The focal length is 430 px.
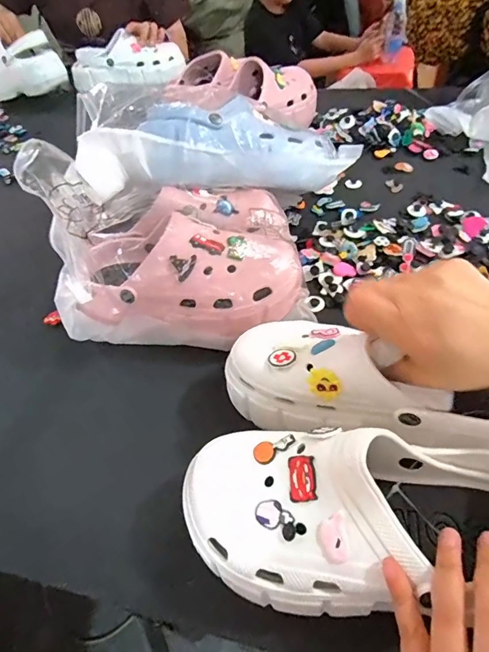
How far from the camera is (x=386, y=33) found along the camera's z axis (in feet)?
5.504

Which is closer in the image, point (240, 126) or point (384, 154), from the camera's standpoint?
point (240, 126)

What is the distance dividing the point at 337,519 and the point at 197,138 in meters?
0.417

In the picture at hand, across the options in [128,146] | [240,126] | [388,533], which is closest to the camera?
[388,533]

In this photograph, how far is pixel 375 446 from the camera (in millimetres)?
312

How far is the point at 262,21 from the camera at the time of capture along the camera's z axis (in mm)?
1772

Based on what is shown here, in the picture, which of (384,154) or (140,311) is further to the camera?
(384,154)

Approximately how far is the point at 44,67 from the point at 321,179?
792 millimetres

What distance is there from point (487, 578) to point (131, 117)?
1.600 feet

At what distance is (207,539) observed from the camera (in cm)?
29.3

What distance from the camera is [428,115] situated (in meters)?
0.715

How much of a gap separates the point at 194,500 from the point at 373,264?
36.3 cm

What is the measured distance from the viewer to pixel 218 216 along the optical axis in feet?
1.592

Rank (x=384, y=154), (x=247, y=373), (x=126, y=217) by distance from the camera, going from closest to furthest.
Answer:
(x=247, y=373) → (x=126, y=217) → (x=384, y=154)

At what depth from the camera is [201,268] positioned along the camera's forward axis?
42.6cm

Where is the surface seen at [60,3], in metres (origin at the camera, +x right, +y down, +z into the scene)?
(-0.499, -0.877, 1.155)

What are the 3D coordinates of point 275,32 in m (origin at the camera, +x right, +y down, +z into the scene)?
(0.131, -1.249, 1.810)

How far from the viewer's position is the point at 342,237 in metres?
0.580

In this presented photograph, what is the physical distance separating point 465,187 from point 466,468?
480 mm

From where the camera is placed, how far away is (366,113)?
77.2cm

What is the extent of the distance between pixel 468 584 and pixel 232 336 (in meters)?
0.282

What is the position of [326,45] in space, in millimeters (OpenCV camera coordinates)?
(365, -1251, 1894)

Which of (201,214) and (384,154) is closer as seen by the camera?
(201,214)
